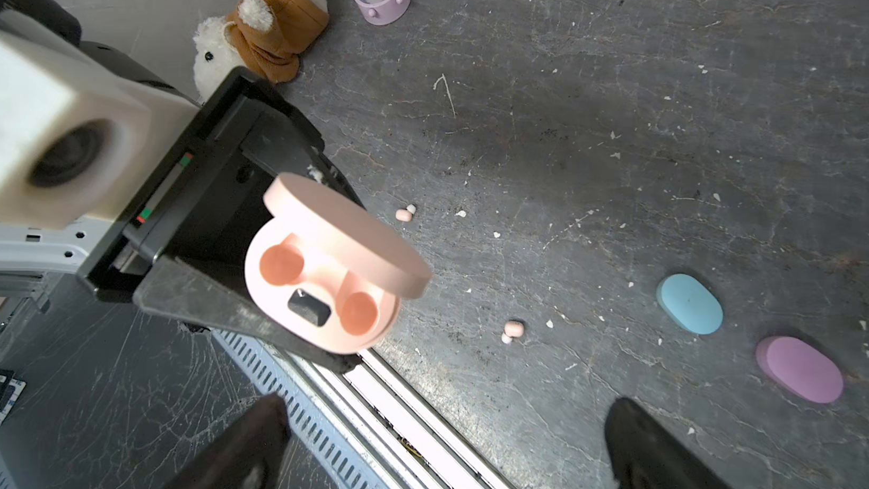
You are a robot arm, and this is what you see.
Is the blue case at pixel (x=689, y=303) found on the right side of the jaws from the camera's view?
yes
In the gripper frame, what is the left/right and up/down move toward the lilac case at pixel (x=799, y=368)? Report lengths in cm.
right: 32.3 centimetres; down: 17.8 centimetres
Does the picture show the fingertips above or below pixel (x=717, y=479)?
above
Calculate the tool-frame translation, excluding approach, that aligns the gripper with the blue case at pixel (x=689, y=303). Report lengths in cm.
right: 24.4 centimetres; down: 15.0 centimetres
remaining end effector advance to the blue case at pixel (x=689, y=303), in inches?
8.4 inches
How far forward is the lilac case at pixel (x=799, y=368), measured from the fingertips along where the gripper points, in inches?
6.4 inches
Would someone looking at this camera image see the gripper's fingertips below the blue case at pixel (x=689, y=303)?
yes
